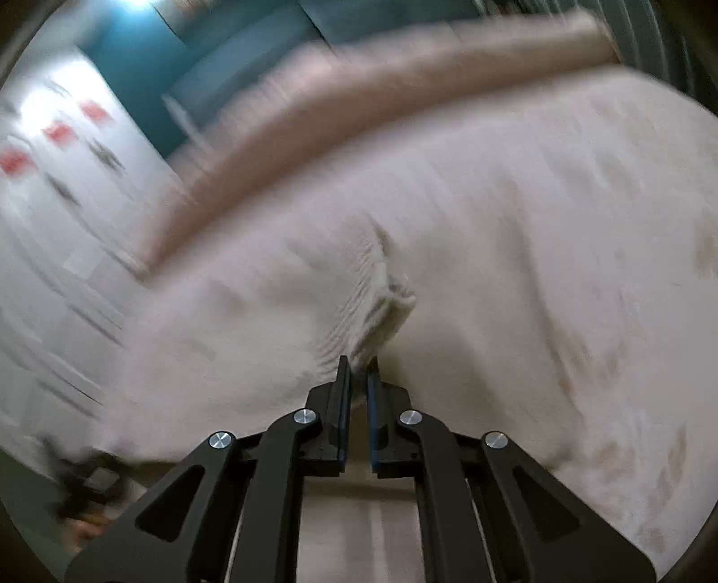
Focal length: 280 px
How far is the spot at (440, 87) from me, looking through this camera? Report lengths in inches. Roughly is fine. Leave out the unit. 17
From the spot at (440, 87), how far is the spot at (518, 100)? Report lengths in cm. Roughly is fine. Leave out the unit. 16
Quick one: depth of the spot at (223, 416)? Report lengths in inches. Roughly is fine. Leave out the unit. 8
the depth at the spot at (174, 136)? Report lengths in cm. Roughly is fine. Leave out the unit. 135
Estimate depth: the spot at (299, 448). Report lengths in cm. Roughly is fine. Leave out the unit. 7
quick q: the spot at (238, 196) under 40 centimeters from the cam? No
